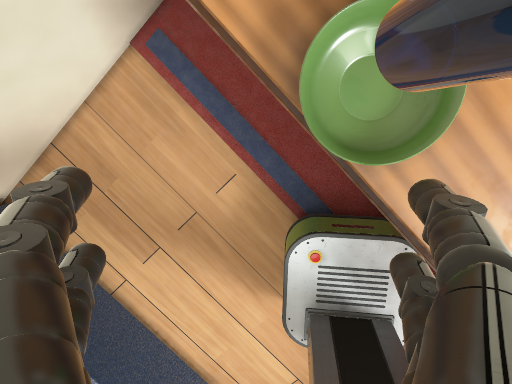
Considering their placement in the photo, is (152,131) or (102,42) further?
(152,131)

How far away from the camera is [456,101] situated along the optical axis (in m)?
0.353

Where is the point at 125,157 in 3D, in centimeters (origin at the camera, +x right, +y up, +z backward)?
(-54.2, 14.3, -125.8)

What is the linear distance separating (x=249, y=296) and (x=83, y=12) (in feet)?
3.899

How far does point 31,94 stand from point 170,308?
1.010 metres

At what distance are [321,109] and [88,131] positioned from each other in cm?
115.8

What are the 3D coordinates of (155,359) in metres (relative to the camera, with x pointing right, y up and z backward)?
(-0.431, -0.719, -1.300)

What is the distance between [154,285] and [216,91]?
90.0cm

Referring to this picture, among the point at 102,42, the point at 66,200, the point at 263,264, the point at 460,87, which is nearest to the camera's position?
the point at 66,200

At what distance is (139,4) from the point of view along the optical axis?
3.329 feet

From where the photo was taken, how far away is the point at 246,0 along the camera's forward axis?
15.37 inches

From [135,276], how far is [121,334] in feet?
0.791

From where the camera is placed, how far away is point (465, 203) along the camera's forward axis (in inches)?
4.02

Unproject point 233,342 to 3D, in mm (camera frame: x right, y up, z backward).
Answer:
(-105, -705, -1419)

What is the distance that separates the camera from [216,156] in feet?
4.012

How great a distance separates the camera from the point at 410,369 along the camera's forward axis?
0.094 metres

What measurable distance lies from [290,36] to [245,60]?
0.278ft

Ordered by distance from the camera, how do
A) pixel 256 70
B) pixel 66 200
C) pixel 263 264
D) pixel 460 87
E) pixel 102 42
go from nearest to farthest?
pixel 66 200, pixel 460 87, pixel 256 70, pixel 102 42, pixel 263 264

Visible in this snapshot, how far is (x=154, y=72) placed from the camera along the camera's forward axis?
3.835 feet

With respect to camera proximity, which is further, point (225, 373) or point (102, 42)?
point (225, 373)

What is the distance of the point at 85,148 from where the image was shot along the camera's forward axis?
1265 mm

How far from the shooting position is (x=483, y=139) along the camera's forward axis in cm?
40.3

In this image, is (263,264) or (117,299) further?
(117,299)
